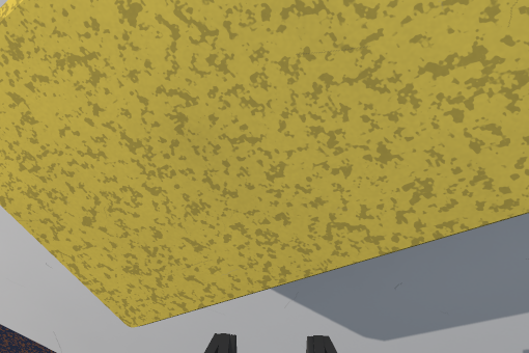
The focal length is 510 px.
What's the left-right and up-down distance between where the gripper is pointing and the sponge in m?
0.00 m right and 0.06 m up should do it.
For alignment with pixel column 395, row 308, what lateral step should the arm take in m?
Something like 0.03 m right.
